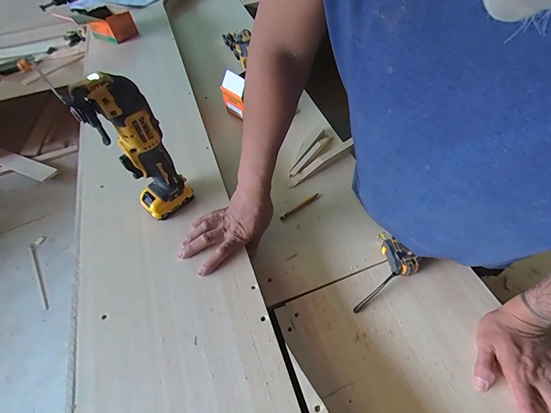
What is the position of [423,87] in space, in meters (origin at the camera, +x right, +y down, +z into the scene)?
(0.111, -0.089, 0.232)

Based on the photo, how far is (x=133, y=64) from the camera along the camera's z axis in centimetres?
107.5

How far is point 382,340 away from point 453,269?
0.18 m

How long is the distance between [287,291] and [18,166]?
195.9 cm

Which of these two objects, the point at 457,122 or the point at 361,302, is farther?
the point at 361,302

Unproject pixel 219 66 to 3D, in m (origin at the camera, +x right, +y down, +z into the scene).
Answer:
(-0.203, -0.516, 1.206)

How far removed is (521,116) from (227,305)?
1.448 ft

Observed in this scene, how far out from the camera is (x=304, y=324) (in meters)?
0.52

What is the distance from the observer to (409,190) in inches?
13.71

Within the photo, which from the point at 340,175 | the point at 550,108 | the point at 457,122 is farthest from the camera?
the point at 340,175

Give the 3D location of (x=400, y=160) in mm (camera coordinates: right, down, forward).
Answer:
(130, -47, 322)

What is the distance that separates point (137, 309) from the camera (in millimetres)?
519

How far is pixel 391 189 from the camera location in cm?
37.6

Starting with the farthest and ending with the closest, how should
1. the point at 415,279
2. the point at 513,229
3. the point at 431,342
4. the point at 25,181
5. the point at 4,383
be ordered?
the point at 25,181 → the point at 4,383 → the point at 415,279 → the point at 431,342 → the point at 513,229

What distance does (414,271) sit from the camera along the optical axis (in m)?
0.53

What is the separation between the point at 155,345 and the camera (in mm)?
482

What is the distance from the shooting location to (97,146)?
77.8cm

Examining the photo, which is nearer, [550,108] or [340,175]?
[550,108]

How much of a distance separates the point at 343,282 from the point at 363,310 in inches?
2.28

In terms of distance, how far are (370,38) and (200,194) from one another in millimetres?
479

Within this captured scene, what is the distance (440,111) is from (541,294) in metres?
0.34

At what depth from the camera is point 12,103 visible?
5.729 feet

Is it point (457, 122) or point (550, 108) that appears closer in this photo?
point (550, 108)
